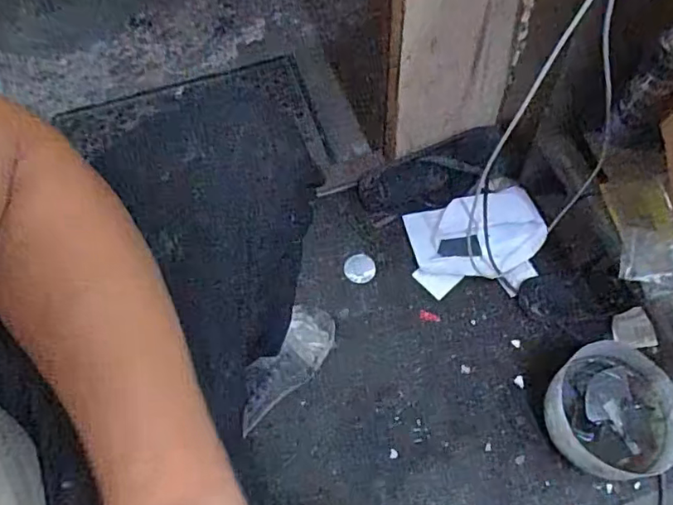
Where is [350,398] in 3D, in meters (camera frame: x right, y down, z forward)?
(0.021, 0.203, 0.771)

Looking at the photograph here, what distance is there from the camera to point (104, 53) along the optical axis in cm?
107.7

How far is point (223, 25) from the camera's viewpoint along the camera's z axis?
1114mm

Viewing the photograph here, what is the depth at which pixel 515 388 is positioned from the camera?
774 millimetres

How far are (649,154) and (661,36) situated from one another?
0.162 metres

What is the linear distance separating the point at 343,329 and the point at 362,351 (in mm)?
42

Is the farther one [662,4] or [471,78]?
[471,78]

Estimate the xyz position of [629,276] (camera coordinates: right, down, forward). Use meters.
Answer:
(0.369, 0.031, 0.688)

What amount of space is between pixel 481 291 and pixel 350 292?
198 millimetres

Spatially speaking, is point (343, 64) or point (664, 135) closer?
point (664, 135)

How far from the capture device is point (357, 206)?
2.987ft

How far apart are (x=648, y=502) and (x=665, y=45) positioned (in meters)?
0.564

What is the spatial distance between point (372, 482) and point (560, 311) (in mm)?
368

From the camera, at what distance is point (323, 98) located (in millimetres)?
1012

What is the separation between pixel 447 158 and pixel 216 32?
548 millimetres

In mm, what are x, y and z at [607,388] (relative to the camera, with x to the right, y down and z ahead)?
(365, 183, 731)

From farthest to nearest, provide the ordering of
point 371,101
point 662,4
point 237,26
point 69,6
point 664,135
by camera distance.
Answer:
point 69,6 → point 237,26 → point 371,101 → point 664,135 → point 662,4

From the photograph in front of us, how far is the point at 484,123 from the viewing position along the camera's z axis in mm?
866

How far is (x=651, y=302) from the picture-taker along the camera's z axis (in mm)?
683

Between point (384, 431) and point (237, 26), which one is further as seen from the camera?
point (237, 26)

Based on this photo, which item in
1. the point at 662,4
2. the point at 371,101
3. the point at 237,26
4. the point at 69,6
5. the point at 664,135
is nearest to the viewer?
the point at 662,4

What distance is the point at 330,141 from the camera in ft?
3.386

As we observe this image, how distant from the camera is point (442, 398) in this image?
774 mm
